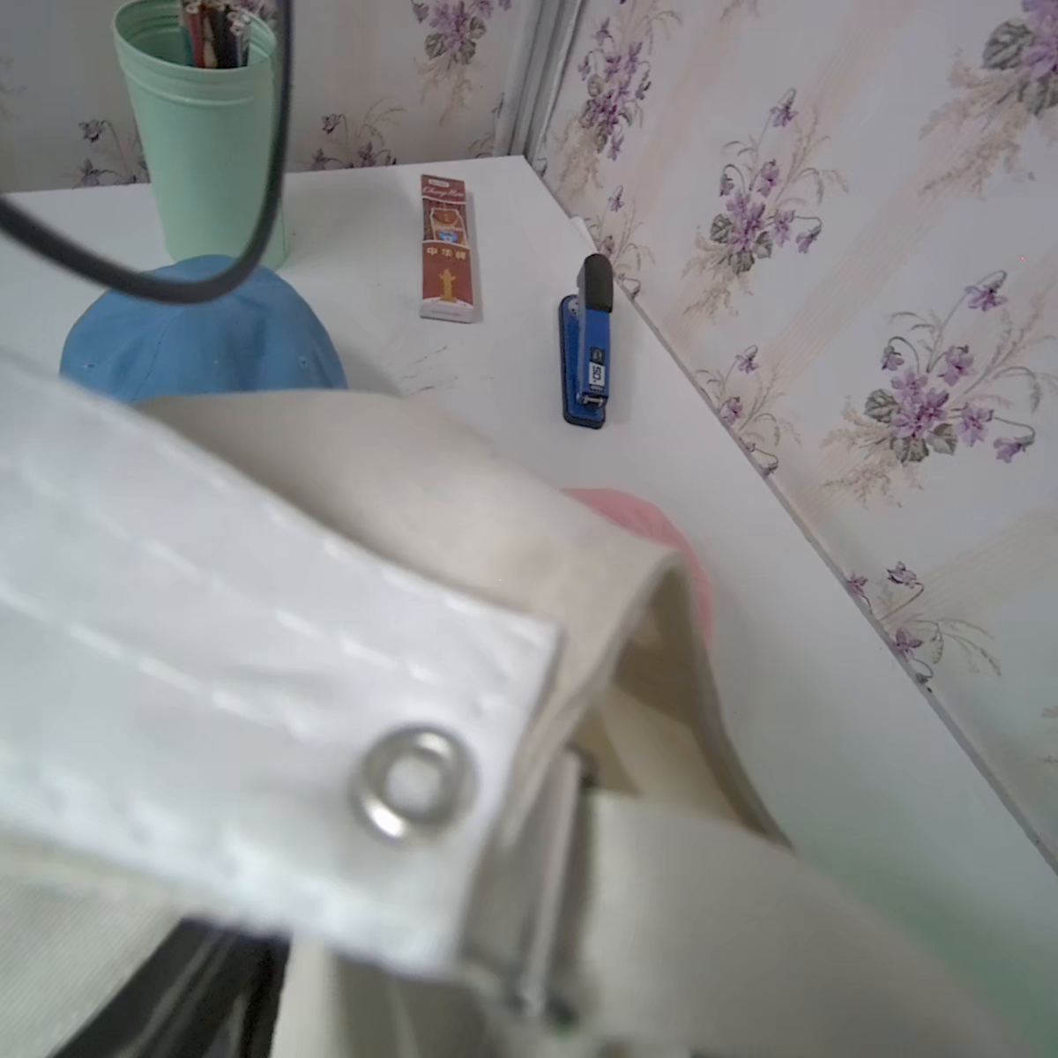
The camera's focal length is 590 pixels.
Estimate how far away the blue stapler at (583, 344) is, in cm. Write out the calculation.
Physical size ~ 15.1 cm
Edge pixels: (580, 425), (587, 256)
Apparent size = sqrt((587 - 580)**2 + (425 - 256)**2) = 169 px
Distance = focal length * physical size / apparent size = 590 * 15.1 / 169 = 52.7 cm
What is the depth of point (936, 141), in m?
0.400
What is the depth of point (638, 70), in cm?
59.6
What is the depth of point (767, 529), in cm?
50.5
